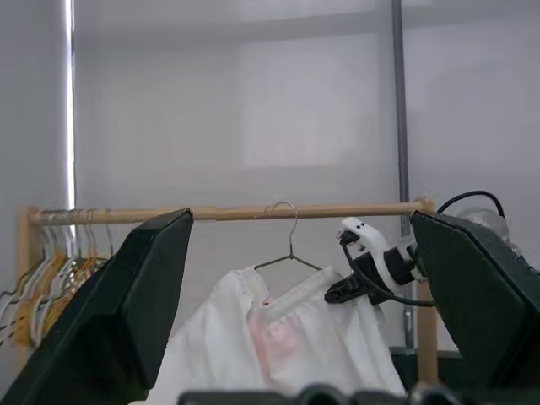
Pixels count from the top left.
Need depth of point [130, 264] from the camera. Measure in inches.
~2.7 in
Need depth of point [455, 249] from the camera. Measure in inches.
~3.3 in
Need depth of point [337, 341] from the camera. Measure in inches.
~16.2 in
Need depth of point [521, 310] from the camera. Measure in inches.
~2.4 in
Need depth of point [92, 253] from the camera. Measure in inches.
~25.5 in
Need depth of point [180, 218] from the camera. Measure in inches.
~3.6 in
